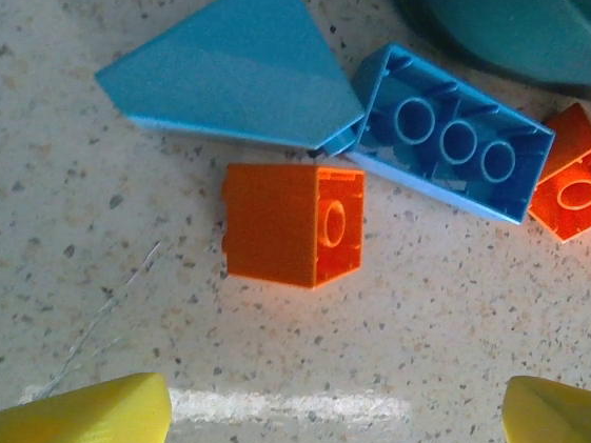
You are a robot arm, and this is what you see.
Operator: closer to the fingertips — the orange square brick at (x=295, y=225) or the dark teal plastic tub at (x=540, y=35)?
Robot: The orange square brick
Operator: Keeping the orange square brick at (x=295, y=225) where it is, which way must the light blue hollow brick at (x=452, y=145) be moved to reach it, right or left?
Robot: Left
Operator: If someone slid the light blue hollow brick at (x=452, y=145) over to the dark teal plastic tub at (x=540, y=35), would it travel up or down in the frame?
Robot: Up
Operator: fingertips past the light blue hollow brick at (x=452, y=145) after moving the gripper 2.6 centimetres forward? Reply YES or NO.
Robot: NO
